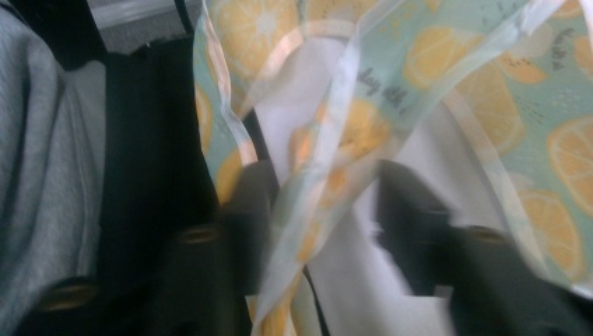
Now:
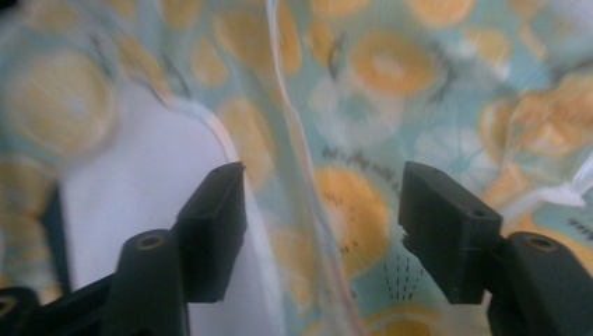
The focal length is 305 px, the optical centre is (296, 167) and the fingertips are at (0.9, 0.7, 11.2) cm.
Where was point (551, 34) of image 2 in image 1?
out of view
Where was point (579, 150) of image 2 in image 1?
out of view
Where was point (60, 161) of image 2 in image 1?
[250, 89]
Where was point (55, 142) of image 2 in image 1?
[243, 63]
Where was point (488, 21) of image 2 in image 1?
out of view
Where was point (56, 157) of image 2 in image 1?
[245, 82]
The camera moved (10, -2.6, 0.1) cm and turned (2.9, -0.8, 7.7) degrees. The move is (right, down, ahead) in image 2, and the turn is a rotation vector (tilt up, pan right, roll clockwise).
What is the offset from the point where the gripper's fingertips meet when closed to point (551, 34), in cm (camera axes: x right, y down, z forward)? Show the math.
In image 1: out of view, so can't triangulate
Estimated depth ≈ 15.0 cm
Right of the camera ≈ 12.7 cm
Down from the camera ≈ -6.6 cm
Offset = (right, down, depth) - fingertips = (12.7, -6.6, 15.0) - (0.9, 0.7, 11.2) = (11.8, -7.3, 3.8) cm
If I closed now, would that point be between the fingertips? no
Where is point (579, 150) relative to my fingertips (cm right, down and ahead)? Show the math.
In image 1: out of view, so can't triangulate
Estimated depth ≈ 12.5 cm
Right of the camera = (x - centre x) * depth / focal length = (579 - 296) * 12.5 / 305 = 11.6 cm
Down from the camera = (y - centre y) * depth / focal length = (150 - 167) * 12.5 / 305 = -0.7 cm
Offset = (right, down, depth) - fingertips = (11.6, -0.7, 12.5) - (0.9, 0.7, 11.2) = (10.7, -1.4, 1.3) cm
If I closed now, would that point be between the fingertips? no
